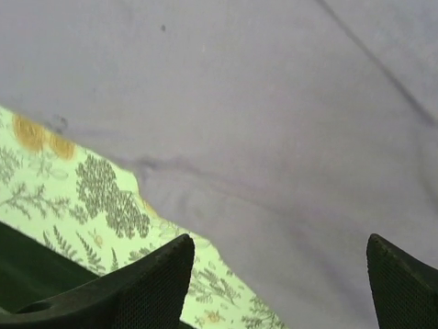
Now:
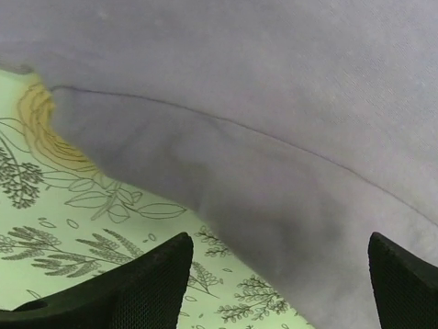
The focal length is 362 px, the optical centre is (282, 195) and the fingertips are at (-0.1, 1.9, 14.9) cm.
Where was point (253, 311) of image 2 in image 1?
[264, 324]
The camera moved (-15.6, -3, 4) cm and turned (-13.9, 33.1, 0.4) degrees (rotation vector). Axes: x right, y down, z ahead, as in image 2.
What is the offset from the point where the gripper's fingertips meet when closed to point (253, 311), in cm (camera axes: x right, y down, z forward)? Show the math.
Match in image 1: (264, 324)
Lens distortion: small
Without the rotation = (264, 324) rotated by (13.9, -33.1, -0.4) degrees = (29, 247)
Disparity in x = 29 - 253 = -224 px
Pixels from centre = 29 - 282 = -253 px
Depth = (focal length * move right - pixels from centre * move ahead) / disparity = (362 * (-15.6) - (-253) * 4) / (-224) = (-5647.2 - (-1012)) / (-224) = -4635.2 / (-224) = 20.7 cm
Right of the camera = (x - centre x) * depth / focal length = (253 - 282) * 20.7 / 362 = -1.7 cm
Down from the camera = (y - centre y) * depth / focal length = (311 - 195) * 20.7 / 362 = 6.6 cm
Offset = (right, down, depth) - fingertips = (-1.7, 6.6, 20.7) - (-0.1, 1.9, 14.9) = (-1.6, 4.7, 5.8) cm
Would closing now pinch that exact spot? no
